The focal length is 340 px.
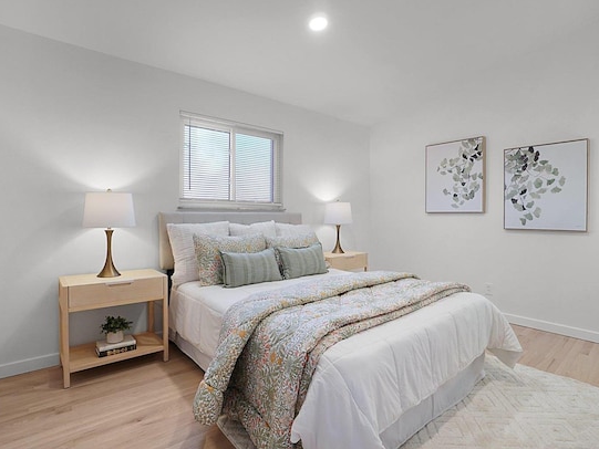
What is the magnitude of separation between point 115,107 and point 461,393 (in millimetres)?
3352

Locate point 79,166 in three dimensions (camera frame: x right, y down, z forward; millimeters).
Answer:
(-1738, -460, 2734)

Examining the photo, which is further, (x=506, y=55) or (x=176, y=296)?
(x=506, y=55)

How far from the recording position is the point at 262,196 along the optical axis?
13.0 feet

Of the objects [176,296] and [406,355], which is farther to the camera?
[176,296]

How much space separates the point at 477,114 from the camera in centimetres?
379

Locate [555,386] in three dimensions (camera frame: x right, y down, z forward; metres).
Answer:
(1.72, 1.09, 2.26)

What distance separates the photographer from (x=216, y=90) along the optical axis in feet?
11.4

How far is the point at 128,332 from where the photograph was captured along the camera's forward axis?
117 inches

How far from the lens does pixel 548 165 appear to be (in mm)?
3256

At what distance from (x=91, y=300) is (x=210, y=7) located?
222 cm

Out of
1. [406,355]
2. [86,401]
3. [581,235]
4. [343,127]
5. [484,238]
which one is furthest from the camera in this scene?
[343,127]

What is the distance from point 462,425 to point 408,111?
3729 mm

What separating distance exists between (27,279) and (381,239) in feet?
12.8

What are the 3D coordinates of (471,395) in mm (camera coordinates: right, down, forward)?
(1100, 1095, 2161)

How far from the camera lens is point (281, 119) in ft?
13.1

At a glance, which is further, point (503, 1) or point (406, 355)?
point (503, 1)

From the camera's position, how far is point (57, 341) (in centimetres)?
266

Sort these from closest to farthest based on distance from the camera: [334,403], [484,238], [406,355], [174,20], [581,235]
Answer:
[334,403] → [406,355] → [174,20] → [581,235] → [484,238]

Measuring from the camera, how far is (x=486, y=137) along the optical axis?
3.73 metres

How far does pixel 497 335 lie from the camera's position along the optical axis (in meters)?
2.25

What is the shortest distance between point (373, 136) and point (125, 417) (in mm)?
4350

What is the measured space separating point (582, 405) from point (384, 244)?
9.59ft
